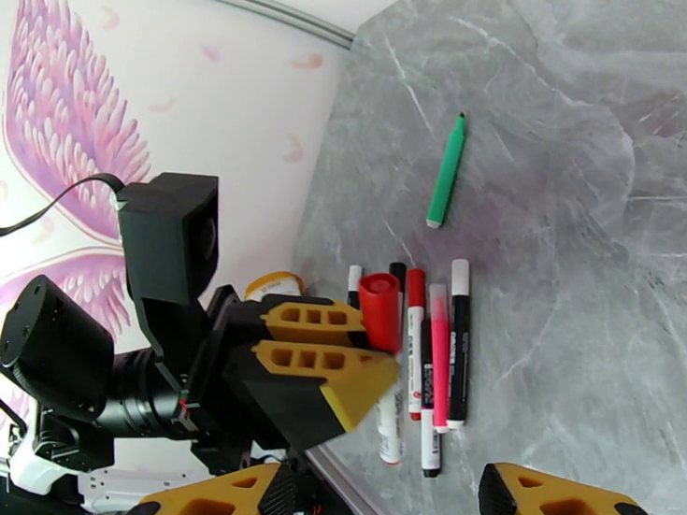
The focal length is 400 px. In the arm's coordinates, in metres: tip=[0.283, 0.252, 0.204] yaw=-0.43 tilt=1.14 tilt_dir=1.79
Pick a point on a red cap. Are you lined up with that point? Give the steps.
Red cap: pixel (378, 291)
Where the gripper would land, going straight down: (634, 422)
Offset right in the image ~ -0.049 m
Offset up in the image ~ 0.070 m
Image right, in the arm's axes = (cos(yaw), sin(yaw)) = (cos(-0.43), sin(-0.43)) = (0.909, -0.417)
Image up, in the arm's axes = (-sin(yaw), cos(yaw)) = (0.417, 0.909)
Move = offset right * image right + offset up * image up = -0.049 * (0.909, -0.417) + 0.070 * (0.417, 0.909) = (-0.015, 0.084) m
Goal = tip + move = (0.283, 0.252) + (-0.015, 0.084) = (0.268, 0.336) m
Length of the move = sqrt((-0.015)**2 + 0.084**2) = 0.085 m
Lined up (within 0.02 m)? 0.085 >= 0.02, so no
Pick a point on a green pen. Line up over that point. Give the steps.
Green pen: pixel (450, 163)
Where the gripper would land, going straight down: (634, 422)
Offset right in the image ~ -0.131 m
Offset up in the image ~ 0.251 m
Image right, in the arm's axes = (cos(yaw), sin(yaw)) = (cos(-0.43), sin(-0.43)) = (0.909, -0.417)
Image up, in the arm's axes = (-sin(yaw), cos(yaw)) = (0.417, 0.909)
Move = offset right * image right + offset up * image up = -0.131 * (0.909, -0.417) + 0.251 * (0.417, 0.909) = (-0.014, 0.283) m
Goal = tip + move = (0.283, 0.252) + (-0.014, 0.283) = (0.269, 0.535) m
Length of the move = sqrt((-0.014)**2 + 0.283**2) = 0.283 m
Lined up before the move (within 0.02 m)? 0.283 >= 0.02, so no
